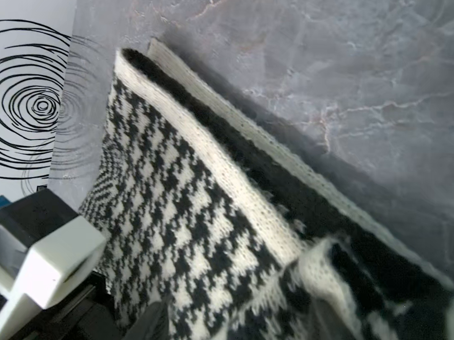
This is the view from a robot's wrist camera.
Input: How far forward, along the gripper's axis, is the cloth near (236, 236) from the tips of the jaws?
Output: 45 millimetres
